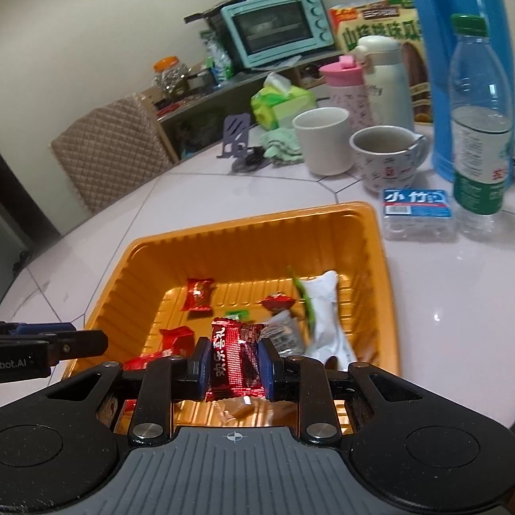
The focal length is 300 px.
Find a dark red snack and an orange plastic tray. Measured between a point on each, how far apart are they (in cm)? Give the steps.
Dark red snack: at (198, 288), depth ≈ 32.3 cm
Orange plastic tray: at (249, 254), depth ≈ 30.6 cm
Offset in the image plane ≈ 6.5 cm
Depth offset = 32.3 − 30.6 = 1.7 cm
Straight-line distance = √(offset in the image plane² + depth offset²) = √(6.5² + 1.7²) = 6.7 cm
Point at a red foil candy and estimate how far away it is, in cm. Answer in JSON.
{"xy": [235, 362], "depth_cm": 13.6}
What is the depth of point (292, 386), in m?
0.094
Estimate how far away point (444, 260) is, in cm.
25.0
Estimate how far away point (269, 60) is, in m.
0.981
